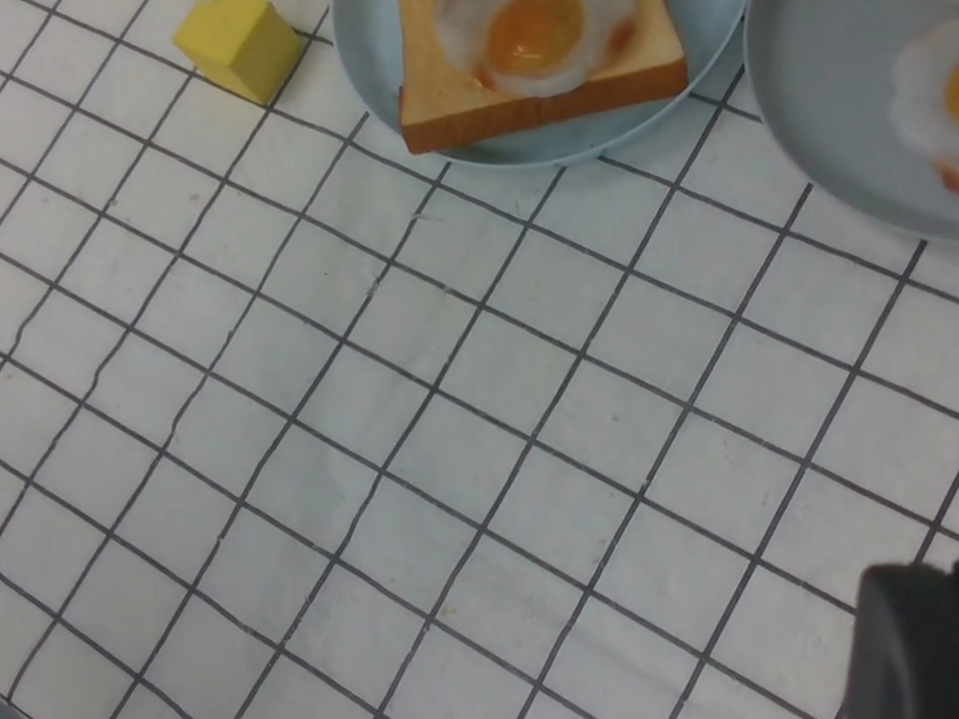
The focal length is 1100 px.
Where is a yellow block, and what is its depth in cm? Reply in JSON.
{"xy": [235, 36], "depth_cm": 48.9}
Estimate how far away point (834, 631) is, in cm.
38.7
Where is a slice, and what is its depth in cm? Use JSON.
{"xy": [456, 112], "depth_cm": 44.4}
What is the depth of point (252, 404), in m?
0.472
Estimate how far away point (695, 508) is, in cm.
41.1
